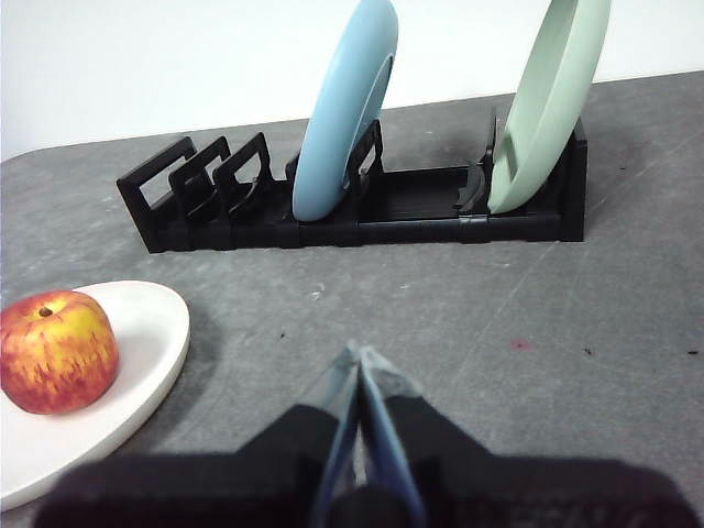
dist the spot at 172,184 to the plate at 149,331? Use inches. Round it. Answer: ~6 inches
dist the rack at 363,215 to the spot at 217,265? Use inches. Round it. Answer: ~6 inches
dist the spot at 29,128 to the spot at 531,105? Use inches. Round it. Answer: ~37 inches
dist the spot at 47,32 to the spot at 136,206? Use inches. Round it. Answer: ~23 inches
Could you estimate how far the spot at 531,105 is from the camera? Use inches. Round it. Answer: ~17 inches
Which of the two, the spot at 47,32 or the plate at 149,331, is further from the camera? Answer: The spot at 47,32
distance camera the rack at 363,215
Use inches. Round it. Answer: ~18 inches
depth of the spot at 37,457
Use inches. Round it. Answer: ~11 inches
